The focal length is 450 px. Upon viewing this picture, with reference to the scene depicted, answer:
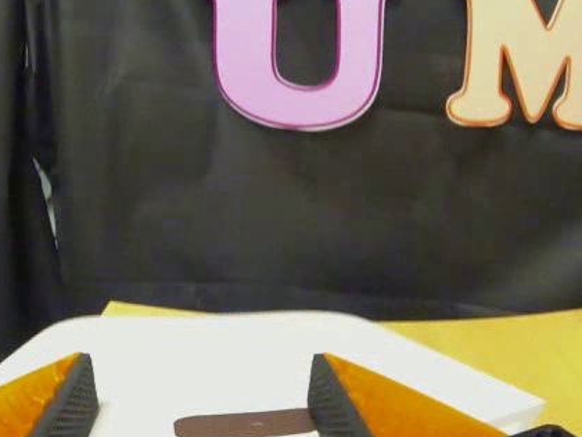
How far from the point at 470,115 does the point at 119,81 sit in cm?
52.7

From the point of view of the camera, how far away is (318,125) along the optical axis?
64.1cm

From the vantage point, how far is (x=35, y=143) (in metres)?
0.599

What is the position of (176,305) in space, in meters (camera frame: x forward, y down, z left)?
(0.739, 0.176, 0.193)

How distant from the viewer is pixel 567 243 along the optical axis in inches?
26.69

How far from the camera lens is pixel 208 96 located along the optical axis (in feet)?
2.065

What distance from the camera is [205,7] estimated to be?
584 millimetres

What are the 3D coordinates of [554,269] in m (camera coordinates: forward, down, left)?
(0.701, 0.117, -0.484)

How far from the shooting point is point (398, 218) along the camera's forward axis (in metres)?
0.692

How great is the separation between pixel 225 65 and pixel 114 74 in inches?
6.62

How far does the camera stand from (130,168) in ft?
2.103

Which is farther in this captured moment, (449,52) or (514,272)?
(514,272)

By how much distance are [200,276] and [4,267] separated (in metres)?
0.319

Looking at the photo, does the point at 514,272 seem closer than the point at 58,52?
No

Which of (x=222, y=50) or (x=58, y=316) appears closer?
(x=222, y=50)

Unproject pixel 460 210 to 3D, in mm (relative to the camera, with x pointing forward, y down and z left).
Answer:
(679, -9, -275)

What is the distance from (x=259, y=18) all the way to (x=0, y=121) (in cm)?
41.8

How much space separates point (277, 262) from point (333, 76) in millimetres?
343

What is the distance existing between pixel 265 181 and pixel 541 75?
0.473 m

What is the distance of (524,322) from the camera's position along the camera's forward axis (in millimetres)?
644

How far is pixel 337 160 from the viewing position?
66.0 centimetres
